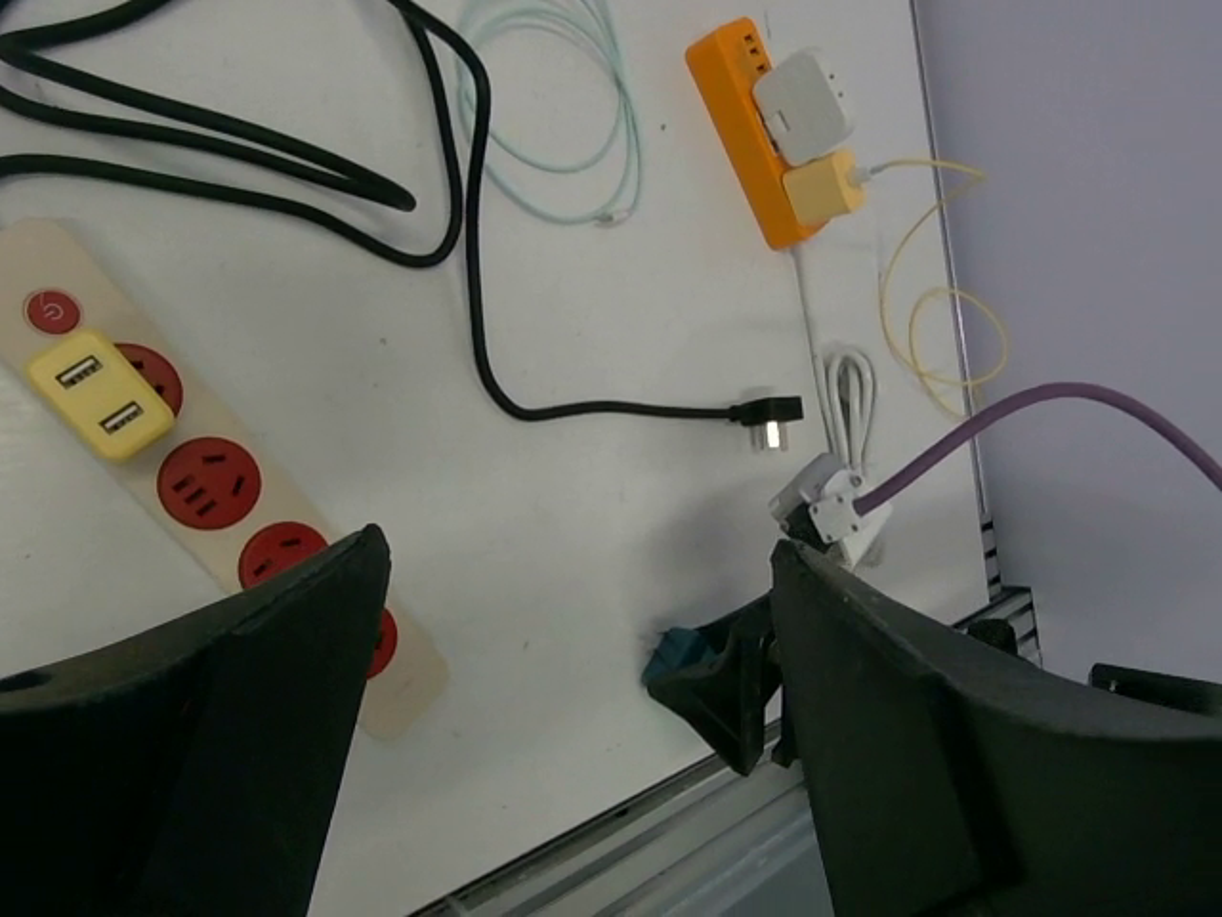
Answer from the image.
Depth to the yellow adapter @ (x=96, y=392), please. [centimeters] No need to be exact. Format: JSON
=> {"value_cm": 23}
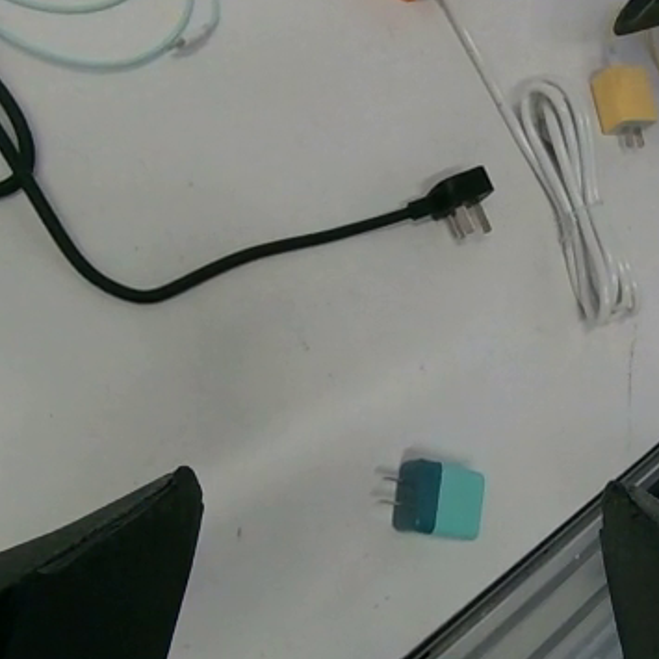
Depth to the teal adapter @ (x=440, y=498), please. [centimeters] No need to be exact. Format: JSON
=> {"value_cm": 41}
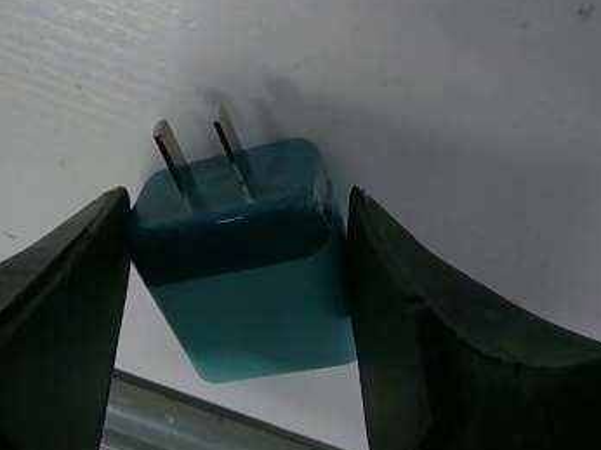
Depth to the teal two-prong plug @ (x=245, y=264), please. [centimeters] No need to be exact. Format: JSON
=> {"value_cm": 14}
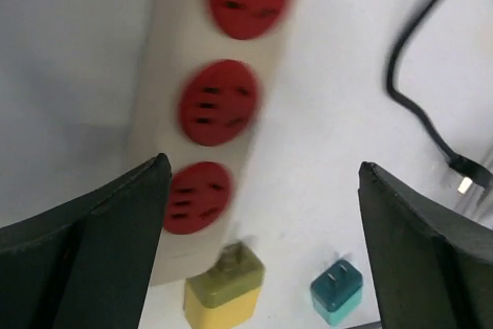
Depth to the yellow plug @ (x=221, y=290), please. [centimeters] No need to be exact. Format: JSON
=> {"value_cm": 23}
